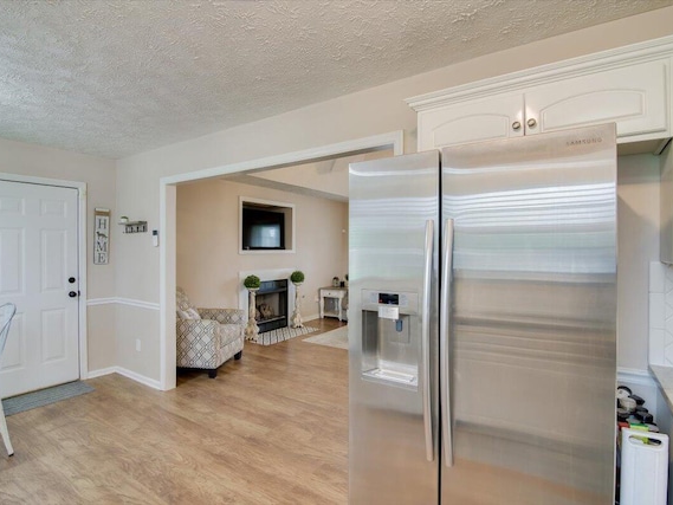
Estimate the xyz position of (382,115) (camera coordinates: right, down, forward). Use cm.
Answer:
(29, -87, 229)

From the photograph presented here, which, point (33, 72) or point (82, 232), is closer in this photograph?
point (33, 72)

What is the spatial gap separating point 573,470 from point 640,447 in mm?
351

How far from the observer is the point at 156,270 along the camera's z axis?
376 centimetres

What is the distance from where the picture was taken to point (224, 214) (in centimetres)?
550

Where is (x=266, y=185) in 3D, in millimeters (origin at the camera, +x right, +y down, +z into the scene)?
(-1071, -1031, 5481)

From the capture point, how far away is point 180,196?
4840 mm

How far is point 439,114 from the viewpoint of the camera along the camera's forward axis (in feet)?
5.86

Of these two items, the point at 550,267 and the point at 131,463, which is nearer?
the point at 550,267

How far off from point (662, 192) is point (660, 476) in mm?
1127

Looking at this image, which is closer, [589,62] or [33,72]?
[589,62]

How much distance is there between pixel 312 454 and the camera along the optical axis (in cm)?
259

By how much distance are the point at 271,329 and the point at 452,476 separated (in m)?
5.26

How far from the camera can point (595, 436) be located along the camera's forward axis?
1.16 metres

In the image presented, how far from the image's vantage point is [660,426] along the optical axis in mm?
1549

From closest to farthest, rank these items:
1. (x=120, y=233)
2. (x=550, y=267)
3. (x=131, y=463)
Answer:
1. (x=550, y=267)
2. (x=131, y=463)
3. (x=120, y=233)

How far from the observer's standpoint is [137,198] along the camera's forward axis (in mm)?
3994

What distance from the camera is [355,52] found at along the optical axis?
1.91m

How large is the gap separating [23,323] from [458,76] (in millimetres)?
4428

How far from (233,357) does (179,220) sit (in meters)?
1.99

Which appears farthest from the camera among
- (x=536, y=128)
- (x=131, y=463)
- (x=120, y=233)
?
(x=120, y=233)

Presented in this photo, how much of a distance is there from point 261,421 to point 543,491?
2.36m

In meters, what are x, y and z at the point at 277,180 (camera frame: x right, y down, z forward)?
(-0.86, -1.05, 5.21)
